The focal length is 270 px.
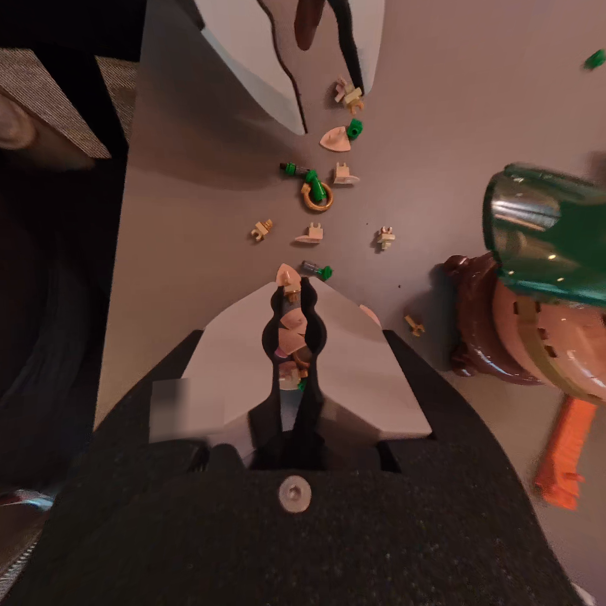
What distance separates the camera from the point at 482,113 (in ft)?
0.63

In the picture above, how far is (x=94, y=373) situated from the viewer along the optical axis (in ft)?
0.81

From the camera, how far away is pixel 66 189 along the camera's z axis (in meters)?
0.27

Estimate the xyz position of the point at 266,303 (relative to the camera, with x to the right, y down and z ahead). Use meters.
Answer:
(-0.014, 0.000, 0.107)

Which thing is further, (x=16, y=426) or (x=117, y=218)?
(x=117, y=218)

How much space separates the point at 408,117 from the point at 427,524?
8.61 inches

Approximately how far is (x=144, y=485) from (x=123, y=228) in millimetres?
145

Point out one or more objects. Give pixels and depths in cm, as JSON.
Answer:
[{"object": "peach petal assembly", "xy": [288, 280], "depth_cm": 16.2}, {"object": "woven-fabric seat", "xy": [43, 97], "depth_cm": 82.8}]

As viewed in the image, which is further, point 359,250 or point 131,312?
point 359,250

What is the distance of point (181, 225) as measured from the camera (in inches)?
6.19

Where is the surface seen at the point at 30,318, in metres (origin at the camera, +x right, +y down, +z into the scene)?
(-0.220, 0.012, 0.214)

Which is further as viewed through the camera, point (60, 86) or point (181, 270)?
point (60, 86)

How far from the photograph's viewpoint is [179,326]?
0.15 m

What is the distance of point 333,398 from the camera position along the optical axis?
0.07m

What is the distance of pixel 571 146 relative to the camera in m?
0.20

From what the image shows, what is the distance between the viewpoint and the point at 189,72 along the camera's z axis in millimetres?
167

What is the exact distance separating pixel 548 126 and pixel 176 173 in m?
0.26

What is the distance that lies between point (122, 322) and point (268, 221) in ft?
0.33
